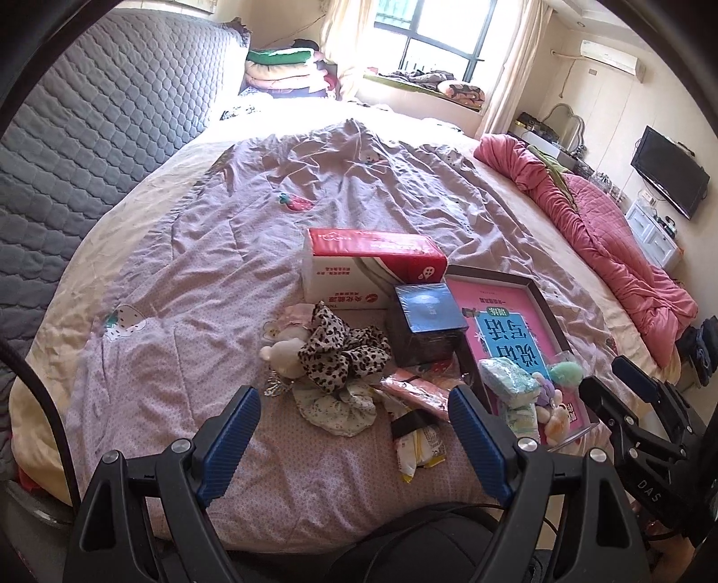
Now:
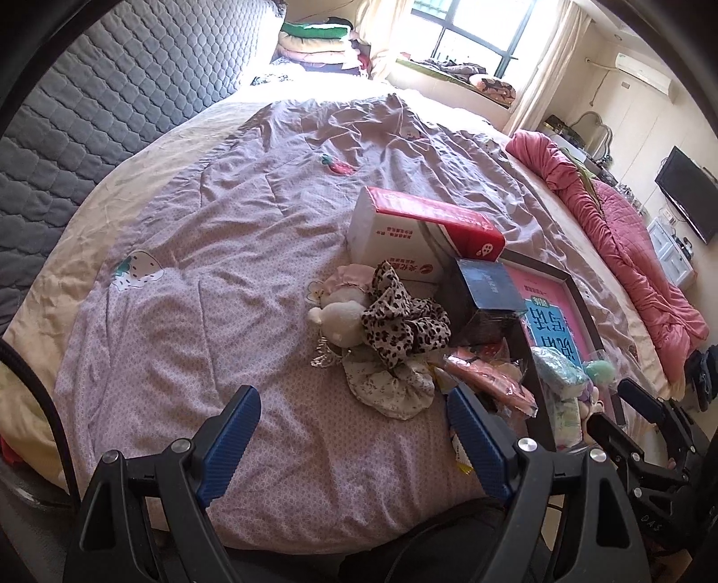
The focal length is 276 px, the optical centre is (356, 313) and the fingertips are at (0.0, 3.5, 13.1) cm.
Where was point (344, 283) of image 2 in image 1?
[289, 323]
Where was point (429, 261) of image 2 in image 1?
[372, 291]
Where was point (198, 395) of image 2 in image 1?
[179, 423]
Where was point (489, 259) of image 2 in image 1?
[433, 281]
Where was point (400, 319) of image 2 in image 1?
[333, 351]
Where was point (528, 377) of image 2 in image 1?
[475, 390]
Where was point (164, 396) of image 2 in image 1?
[153, 425]
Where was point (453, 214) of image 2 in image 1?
[391, 243]
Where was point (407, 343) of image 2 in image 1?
[342, 371]
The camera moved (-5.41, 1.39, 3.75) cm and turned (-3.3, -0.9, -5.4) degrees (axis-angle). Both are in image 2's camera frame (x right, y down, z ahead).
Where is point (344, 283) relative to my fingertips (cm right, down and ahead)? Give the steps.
In image 1: (289, 323)
Lens distortion: small
Without the rotation = (289, 323) rotated by (3.3, 0.9, 5.4) degrees = (294, 301)
Parallax in x = 294 - 344 = -50 px
Pixels from centre = 294 - 356 = -62 px
Depth = (focal length · move right - pixels from centre · move ahead) / parallax = (276 · (-5.41) - (-62) · 3.75) / (-50) = (-1493.16 - (-232.5)) / (-50) = -1260.66 / (-50) = 25.2 cm
Right of the camera = (x - centre x) · depth / focal length = (344 - 356) · 25.2 / 276 = -1.1 cm
Down from the camera = (y - centre y) · depth / focal length = (283 - 313) · 25.2 / 276 = -2.7 cm
From the fingertips = (right, down, depth) - fingertips = (-1.1, -2.7, 25.2) - (0.0, 3.5, 13.1) = (-1.1, -6.2, 12.1) cm
Between the fingers? no
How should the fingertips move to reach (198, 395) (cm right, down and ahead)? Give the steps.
In image 1: (179, 423)
Lens distortion: too large to triangulate
Depth by eye ≈ 18.4 cm
Right of the camera ≈ -12.3 cm
Down from the camera ≈ 6.4 cm
From the fingertips = (right, down, depth) - fingertips = (-12.3, 6.4, 18.4) - (0.0, 3.5, 13.1) = (-12.3, 2.9, 5.3) cm
Between the fingers? no
